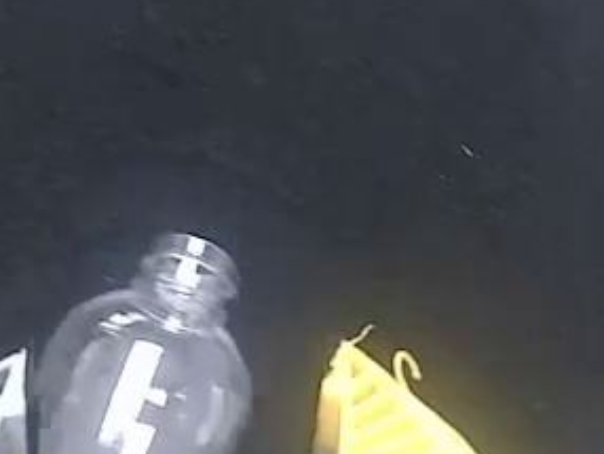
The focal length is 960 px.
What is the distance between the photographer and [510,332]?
0.883ft

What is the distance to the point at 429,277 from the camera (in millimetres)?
264

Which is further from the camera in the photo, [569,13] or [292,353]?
[569,13]

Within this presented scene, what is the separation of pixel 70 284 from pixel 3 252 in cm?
1.7

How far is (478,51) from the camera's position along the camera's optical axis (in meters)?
0.311

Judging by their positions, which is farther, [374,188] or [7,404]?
[374,188]

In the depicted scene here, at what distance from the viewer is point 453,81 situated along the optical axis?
30.0 centimetres

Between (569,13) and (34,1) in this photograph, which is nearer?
(34,1)

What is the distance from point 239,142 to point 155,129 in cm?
2.4

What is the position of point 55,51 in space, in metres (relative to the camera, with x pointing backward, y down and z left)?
(-0.239, -0.045, 0.062)

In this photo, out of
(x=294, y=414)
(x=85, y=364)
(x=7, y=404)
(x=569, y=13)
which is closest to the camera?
(x=7, y=404)

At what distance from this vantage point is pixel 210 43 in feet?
0.866

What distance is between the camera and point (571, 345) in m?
0.277

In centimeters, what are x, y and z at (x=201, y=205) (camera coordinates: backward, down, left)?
(-24.0, -0.5, 2.5)

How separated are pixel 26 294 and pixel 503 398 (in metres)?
0.126

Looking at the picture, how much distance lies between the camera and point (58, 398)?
177 millimetres

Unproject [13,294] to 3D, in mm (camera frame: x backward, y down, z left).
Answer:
(-208, 15, 64)

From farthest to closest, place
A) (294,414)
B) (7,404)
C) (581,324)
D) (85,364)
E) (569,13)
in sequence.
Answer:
(569,13), (581,324), (294,414), (85,364), (7,404)

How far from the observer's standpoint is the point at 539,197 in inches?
11.65

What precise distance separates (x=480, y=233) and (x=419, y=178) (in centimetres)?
2.3

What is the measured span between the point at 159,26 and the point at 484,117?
0.103 m

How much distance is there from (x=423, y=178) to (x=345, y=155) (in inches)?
0.96

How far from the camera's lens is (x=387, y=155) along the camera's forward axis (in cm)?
27.6
